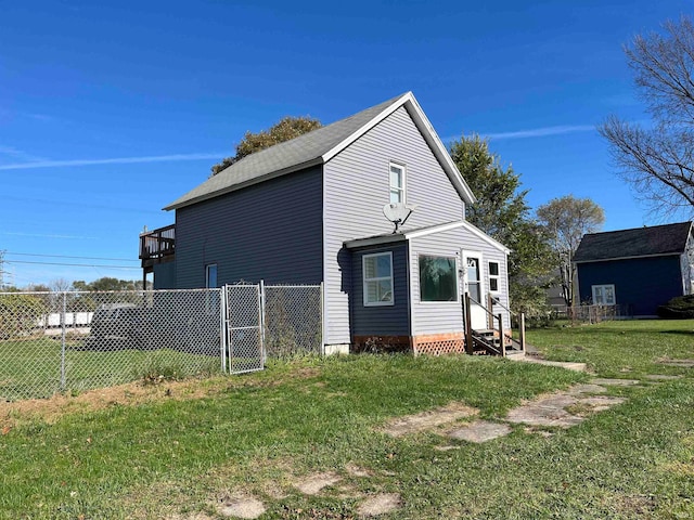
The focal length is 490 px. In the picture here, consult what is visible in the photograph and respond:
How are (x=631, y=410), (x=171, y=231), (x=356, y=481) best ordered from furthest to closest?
(x=171, y=231), (x=631, y=410), (x=356, y=481)

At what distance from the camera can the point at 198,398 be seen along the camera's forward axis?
7.39 meters

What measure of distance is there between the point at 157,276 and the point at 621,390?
17353 millimetres

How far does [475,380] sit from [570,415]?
227 cm

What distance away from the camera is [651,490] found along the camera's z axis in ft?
12.4

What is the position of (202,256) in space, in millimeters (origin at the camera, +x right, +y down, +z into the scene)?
(-4999, -131, 16812)

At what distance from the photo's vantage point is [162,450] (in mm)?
4957

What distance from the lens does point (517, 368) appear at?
984 cm

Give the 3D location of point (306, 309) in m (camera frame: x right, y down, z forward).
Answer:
(-1.04, 1.26, 12.46)

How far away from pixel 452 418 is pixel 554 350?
8938 mm

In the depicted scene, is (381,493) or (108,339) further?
(108,339)

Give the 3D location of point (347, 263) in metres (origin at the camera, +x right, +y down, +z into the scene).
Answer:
(0.01, 0.10, 13.11)

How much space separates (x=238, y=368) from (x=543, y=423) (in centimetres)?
600

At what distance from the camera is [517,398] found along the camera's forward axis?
7484mm

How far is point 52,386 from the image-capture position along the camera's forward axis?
788 cm

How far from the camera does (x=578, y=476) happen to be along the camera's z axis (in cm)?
414

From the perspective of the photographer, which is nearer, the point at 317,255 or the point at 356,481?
the point at 356,481

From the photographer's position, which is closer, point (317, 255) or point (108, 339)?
point (317, 255)

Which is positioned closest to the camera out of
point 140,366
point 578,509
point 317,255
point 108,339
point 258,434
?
point 578,509

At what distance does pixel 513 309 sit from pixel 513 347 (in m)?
11.1

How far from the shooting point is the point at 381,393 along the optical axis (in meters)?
7.54

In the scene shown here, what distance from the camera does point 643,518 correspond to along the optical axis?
3299mm

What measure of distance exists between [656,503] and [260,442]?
358cm
